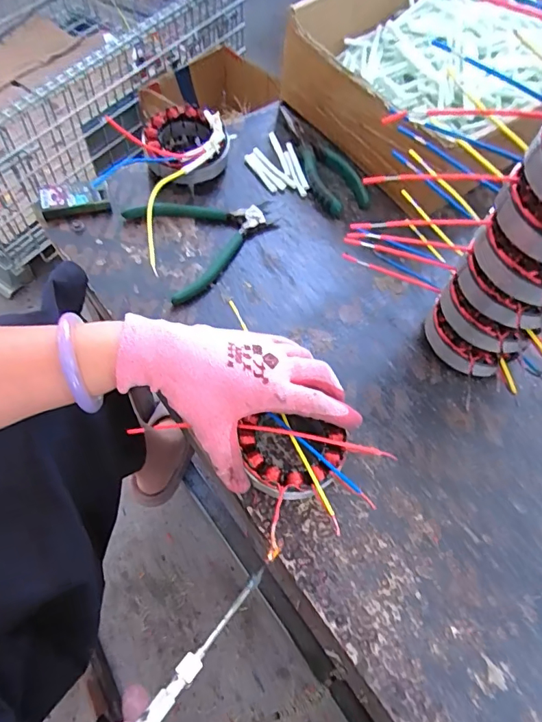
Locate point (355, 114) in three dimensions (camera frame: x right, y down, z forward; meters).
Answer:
(0.082, -0.241, 0.511)

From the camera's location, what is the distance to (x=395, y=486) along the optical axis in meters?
0.377

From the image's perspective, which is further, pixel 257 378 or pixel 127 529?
pixel 127 529

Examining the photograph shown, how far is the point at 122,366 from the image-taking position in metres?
0.297

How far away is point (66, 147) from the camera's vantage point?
38.20 inches

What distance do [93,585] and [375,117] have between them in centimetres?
52.1

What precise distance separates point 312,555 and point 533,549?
0.577 feet

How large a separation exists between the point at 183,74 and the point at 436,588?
1.116 metres

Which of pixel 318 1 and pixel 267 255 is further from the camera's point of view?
pixel 318 1

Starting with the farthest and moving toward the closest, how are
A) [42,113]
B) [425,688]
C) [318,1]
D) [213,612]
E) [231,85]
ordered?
[231,85] > [42,113] > [213,612] > [318,1] > [425,688]

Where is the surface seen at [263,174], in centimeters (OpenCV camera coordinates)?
(-1.0, -19.0, 52.3)

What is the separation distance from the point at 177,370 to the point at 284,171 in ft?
1.035

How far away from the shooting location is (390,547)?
35.1 cm

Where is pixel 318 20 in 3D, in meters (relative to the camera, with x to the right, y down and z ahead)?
(0.047, -0.353, 0.550)

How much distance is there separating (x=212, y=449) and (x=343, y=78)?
39.9 cm

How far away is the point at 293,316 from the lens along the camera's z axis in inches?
17.91

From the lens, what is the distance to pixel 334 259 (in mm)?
490

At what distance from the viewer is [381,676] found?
30.3 cm

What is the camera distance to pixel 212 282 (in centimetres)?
45.4

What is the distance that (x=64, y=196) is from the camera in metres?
0.476

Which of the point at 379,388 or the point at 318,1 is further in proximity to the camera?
the point at 318,1

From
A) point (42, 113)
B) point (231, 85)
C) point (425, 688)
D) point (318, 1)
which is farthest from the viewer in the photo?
point (231, 85)

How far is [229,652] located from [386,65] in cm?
85.1
